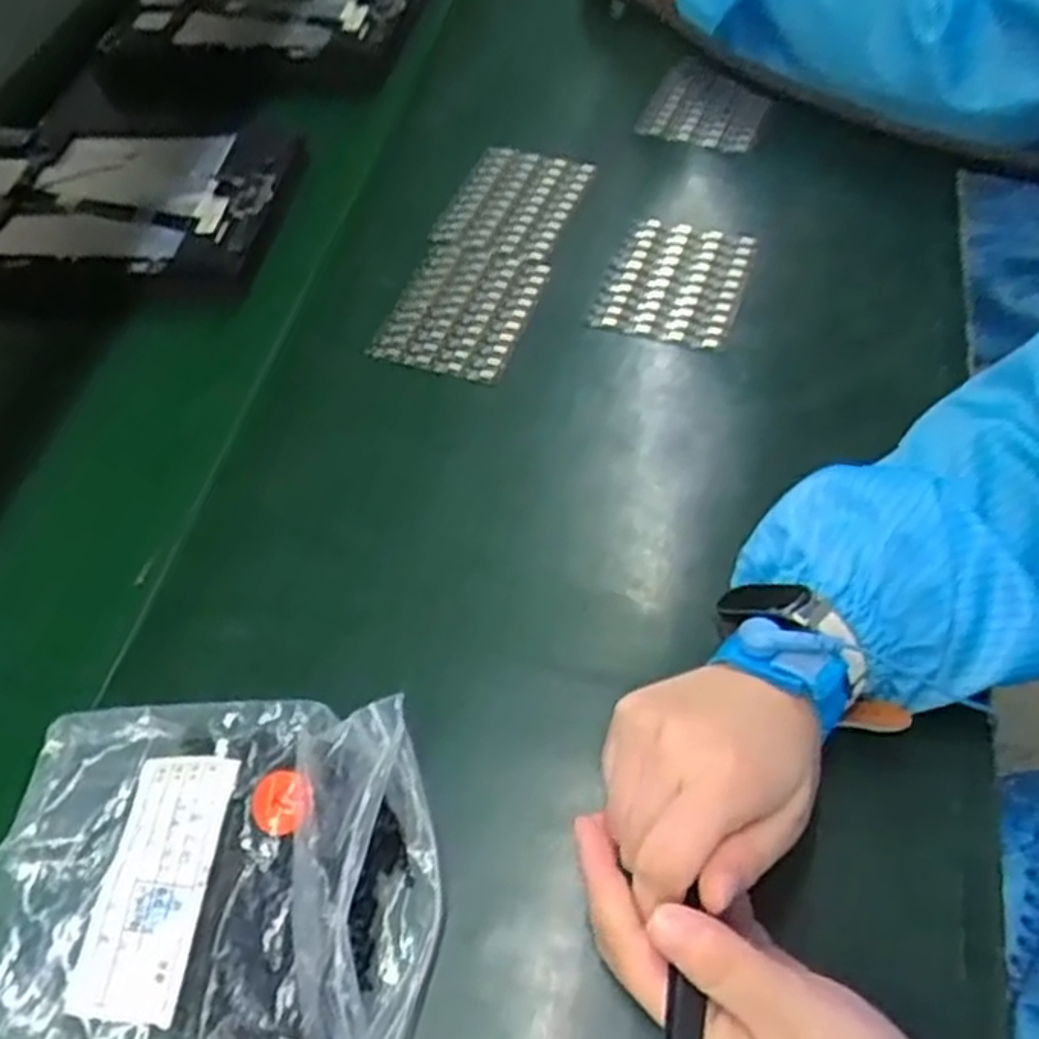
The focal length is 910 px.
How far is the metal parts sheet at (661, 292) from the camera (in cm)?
54.0
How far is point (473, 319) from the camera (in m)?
0.54
